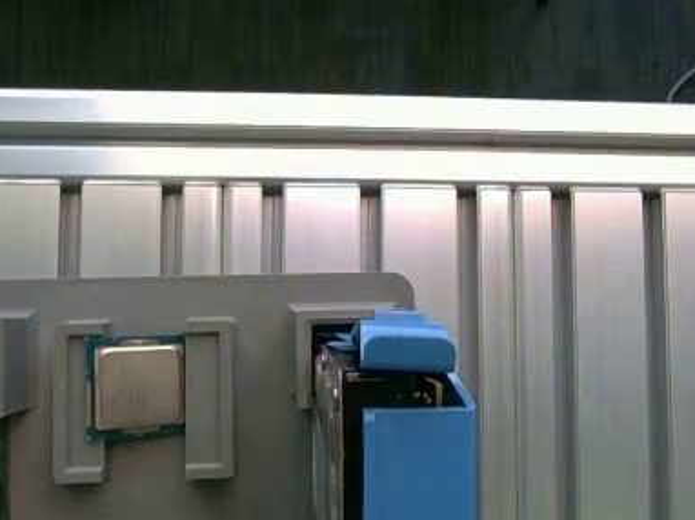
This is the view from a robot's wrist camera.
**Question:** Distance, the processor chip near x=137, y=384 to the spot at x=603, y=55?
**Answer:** 110.1 centimeters.

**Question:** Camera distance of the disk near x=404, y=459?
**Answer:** 12.3 centimeters.

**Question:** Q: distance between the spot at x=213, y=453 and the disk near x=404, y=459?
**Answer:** 15.5 centimeters.

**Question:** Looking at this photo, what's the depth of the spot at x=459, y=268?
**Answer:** 29.2 centimeters.

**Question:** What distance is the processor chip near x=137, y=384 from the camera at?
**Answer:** 25.8 centimeters.

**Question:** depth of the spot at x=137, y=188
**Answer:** 28.0 centimeters.

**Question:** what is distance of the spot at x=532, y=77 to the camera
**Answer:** 115.4 centimeters.

